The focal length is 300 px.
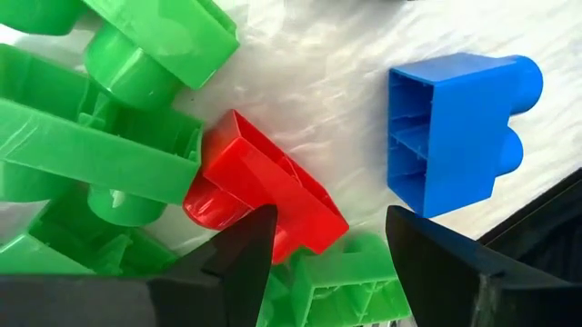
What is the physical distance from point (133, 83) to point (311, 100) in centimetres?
6.7

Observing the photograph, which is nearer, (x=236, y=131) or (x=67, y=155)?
(x=67, y=155)

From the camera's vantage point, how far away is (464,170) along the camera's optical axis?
0.120m

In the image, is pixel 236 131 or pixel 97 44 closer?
pixel 97 44

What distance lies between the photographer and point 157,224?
0.133m

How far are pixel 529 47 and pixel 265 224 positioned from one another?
14.5 cm

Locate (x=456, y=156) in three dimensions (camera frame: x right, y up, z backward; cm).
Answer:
(6.4, 0.4, -11.6)

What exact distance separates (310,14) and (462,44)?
0.227 ft

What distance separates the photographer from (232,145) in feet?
0.305

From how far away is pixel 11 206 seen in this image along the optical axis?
4.48 inches

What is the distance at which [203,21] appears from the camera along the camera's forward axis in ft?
0.238

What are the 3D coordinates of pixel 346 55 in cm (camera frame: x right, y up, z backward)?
(2.1, 4.4, -11.6)

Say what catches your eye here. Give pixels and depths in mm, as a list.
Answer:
- red block (291, 231): 115 mm
- blue block (455, 132): 111 mm

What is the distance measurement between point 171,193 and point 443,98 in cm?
9.6

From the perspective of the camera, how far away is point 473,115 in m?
0.109

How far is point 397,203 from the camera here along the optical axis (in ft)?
0.530

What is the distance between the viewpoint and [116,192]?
86 mm

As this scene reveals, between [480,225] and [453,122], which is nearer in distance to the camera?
[453,122]
